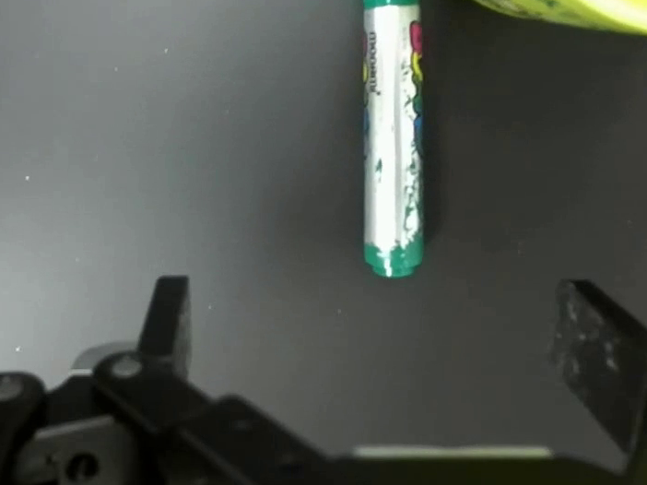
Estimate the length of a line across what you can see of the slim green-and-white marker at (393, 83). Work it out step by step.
Real size ≈ 1.7 cm
Edge pixels: (364, 83), (422, 83)
Apparent size = 422 - 364 = 58 px
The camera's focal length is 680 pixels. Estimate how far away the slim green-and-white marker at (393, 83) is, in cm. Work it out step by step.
Distance = focal length · real size / apparent size = 680 · 1.7 / 58 = 19.9 cm
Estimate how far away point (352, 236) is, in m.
0.243
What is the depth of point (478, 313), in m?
0.249
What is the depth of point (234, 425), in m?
0.093
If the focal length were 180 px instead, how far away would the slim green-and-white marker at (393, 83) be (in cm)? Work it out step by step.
Distance = focal length · real size / apparent size = 180 · 1.7 / 58 = 5.3 cm
